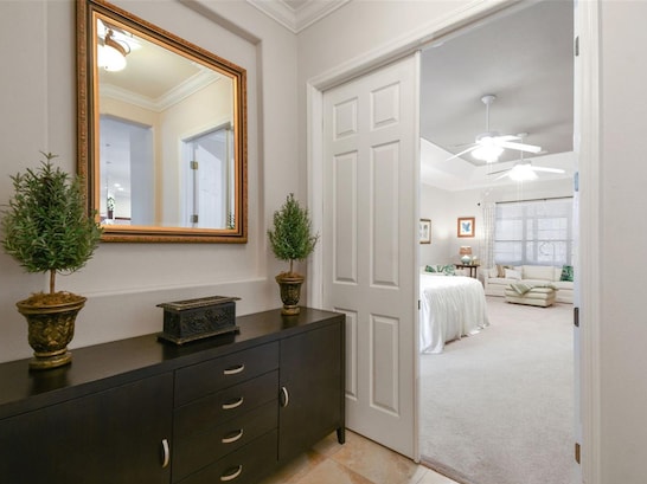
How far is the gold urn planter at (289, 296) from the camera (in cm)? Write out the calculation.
Opposite edges: (289, 271), (289, 315)
Physical span ≈ 28.1 cm
Span in pixels = 315 - 271 = 44 px
Focal length ≈ 320 px
Depth = focal length * physical span / span in pixels = 320 * 28.1 / 44 = 204.4 cm
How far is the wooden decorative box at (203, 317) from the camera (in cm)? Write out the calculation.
Opposite edges: (162, 325), (236, 315)
Physical span ≈ 35.0 cm
Span in pixels = sqrt((236 - 162)^2 + (325 - 315)^2) = 75 px
Depth = focal length * physical span / span in pixels = 320 * 35.0 / 75 = 149.3 cm
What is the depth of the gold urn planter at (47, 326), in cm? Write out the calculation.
Opposite edges: (44, 292), (44, 370)
Physical span ≈ 27.4 cm
Span in pixels = 370 - 292 = 78 px
Depth = focal length * physical span / span in pixels = 320 * 27.4 / 78 = 112.4 cm
